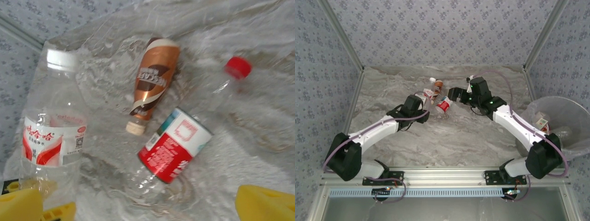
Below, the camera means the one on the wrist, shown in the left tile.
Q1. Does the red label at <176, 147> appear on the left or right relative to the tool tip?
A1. Looks like right.

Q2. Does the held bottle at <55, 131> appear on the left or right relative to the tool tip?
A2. Looks like left.

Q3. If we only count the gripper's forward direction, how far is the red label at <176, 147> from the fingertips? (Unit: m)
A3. 0.147 m from the fingertips.

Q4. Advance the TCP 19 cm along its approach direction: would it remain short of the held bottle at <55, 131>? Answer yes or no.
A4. No.

